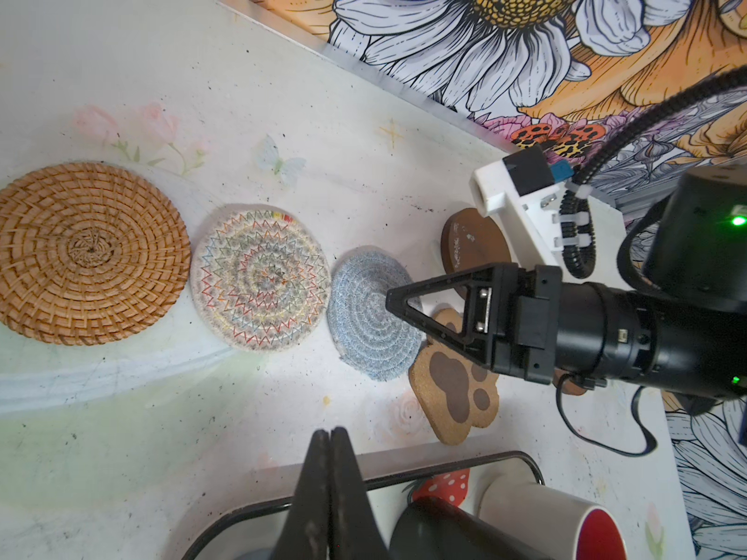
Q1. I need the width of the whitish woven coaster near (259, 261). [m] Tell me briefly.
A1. roughly 0.103 metres

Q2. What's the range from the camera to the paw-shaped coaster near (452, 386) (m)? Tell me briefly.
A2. 0.309 metres or so.

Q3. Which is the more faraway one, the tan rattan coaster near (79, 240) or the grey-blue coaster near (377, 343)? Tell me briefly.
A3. The grey-blue coaster, it's more distant.

